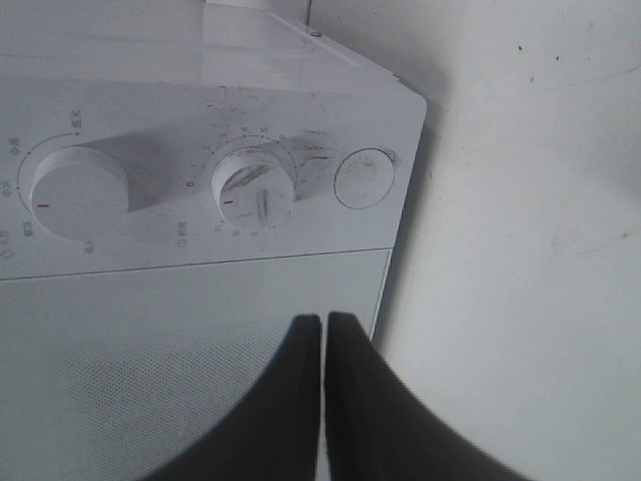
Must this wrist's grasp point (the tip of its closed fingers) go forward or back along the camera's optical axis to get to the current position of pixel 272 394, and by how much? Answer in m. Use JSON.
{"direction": "back", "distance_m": 0.039}

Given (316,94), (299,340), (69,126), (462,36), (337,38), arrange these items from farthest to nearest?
(337,38), (462,36), (316,94), (69,126), (299,340)

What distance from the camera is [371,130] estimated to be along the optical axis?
0.254 meters

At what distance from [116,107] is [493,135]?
169 mm

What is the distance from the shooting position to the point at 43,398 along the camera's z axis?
0.871 ft

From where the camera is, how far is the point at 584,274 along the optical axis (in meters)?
0.195

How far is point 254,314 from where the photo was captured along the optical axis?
0.288 m

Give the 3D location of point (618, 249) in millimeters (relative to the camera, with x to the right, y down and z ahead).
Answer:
(107, 10, 181)

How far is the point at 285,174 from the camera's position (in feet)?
0.758

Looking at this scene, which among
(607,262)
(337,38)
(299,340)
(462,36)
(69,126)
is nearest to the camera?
(299,340)

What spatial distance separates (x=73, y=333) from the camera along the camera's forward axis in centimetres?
25.4

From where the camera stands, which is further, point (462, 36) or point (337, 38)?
point (337, 38)

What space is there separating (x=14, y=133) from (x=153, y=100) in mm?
55

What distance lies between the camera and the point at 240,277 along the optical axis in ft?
0.889

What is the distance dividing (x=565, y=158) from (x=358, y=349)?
0.147m

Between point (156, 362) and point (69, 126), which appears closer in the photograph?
point (69, 126)

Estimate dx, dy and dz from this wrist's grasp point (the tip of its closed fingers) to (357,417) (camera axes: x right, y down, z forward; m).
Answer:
(0.005, -0.002, -0.045)

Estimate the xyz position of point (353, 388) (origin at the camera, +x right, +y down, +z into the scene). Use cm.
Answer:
(0.5, 2.8, 8.4)

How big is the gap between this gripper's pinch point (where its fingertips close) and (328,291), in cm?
17.8

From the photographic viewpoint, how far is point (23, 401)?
0.262 m

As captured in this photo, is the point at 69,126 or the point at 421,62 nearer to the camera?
the point at 69,126

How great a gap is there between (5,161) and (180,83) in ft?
0.252

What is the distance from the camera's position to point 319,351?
98 millimetres

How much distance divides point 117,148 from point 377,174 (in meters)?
0.129

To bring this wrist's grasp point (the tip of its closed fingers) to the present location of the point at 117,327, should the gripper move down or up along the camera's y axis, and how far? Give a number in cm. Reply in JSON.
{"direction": "down", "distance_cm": 2.4}

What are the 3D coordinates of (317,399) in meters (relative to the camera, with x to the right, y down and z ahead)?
(0.000, 0.032, 0.090)

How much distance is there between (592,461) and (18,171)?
0.842ft
